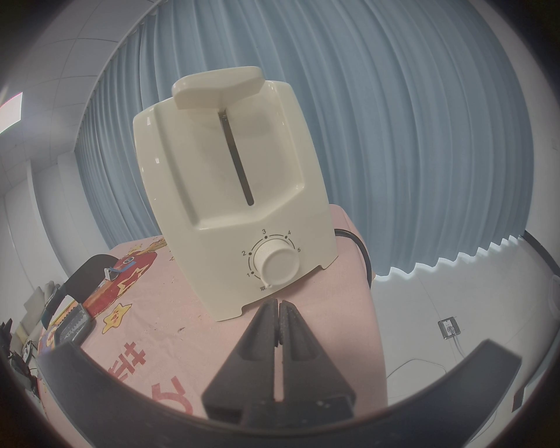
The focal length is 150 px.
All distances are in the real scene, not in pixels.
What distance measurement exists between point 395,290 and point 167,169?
1.161 m

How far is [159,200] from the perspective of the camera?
7.4 cm

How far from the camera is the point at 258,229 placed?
0.099 metres

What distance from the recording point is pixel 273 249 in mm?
95

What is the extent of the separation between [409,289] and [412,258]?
0.206 m

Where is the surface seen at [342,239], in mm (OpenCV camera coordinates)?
(73, 18, 169)

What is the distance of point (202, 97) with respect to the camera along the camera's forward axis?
0.218 ft

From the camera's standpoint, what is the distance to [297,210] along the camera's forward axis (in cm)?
11.1

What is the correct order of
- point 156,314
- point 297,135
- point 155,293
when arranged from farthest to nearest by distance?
1. point 155,293
2. point 156,314
3. point 297,135

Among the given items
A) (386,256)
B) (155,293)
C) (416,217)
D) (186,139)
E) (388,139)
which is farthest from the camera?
(386,256)

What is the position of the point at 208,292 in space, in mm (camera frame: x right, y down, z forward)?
(-51, 49, 96)

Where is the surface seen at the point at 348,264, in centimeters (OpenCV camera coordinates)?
(6.6, 3.9, 13.5)

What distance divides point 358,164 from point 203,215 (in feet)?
2.505

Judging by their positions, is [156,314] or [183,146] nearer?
[183,146]

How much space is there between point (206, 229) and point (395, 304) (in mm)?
1069

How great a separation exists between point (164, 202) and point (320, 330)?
4.93 inches

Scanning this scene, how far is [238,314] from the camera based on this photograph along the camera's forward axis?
0.108 metres

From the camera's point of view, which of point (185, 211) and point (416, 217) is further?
point (416, 217)

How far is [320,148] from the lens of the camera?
663 mm

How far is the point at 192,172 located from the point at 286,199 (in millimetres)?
64

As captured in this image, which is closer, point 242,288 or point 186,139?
point 186,139

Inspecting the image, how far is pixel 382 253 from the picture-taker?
849 mm

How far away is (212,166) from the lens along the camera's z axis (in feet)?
0.279
